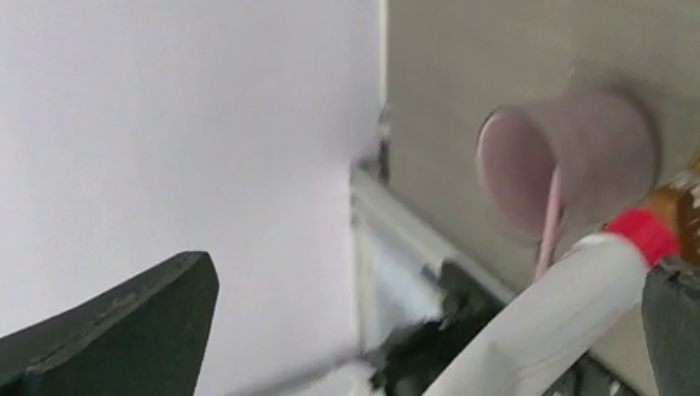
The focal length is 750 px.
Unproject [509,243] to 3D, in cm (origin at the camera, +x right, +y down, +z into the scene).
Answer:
(14.2, 4.0, 64.9)

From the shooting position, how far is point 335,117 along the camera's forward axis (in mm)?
870

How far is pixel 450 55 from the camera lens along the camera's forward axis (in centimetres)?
65.3

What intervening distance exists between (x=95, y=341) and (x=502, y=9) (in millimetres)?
519

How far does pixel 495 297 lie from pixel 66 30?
45.9 centimetres

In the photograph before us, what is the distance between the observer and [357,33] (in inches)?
32.88

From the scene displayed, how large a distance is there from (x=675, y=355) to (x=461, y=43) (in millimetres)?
540

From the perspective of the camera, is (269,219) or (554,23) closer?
(554,23)

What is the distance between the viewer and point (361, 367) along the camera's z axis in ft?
2.001

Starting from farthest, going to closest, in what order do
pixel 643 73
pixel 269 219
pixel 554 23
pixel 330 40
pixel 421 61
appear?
pixel 269 219 → pixel 330 40 → pixel 421 61 → pixel 554 23 → pixel 643 73

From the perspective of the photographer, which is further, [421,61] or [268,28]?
[268,28]

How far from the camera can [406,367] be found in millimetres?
595

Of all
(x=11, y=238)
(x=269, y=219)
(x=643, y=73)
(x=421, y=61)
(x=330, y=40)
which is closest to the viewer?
(x=643, y=73)

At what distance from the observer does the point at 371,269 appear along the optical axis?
3.041 ft

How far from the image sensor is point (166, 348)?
129mm

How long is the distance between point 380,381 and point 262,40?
1.261ft

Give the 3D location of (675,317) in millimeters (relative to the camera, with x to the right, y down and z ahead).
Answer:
(56, 21, 122)

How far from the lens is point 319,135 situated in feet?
2.860

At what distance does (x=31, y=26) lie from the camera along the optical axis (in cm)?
68.7

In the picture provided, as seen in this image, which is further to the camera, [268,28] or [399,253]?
[399,253]

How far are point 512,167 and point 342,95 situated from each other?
0.398 metres

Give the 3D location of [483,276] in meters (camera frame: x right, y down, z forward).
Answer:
(0.128, 0.074, 0.697)

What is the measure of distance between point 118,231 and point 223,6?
0.260 m
